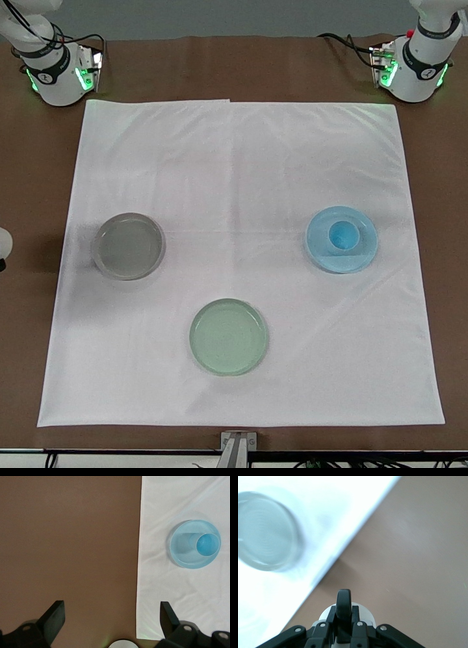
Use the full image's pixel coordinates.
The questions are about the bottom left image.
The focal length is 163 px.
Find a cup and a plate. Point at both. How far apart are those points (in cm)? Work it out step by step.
Cup: pixel (207, 544), depth: about 55.6 cm
Plate: pixel (184, 547), depth: about 60.1 cm
Offset across the image: about 6.5 cm
Depth offset = 60.1 - 55.6 = 4.5 cm
Straight-line distance = sqrt(offset across the image^2 + depth offset^2) = sqrt(6.5^2 + 4.5^2) = 7.9 cm
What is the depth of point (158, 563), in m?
0.623
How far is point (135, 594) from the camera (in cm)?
65.7
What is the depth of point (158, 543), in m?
0.605
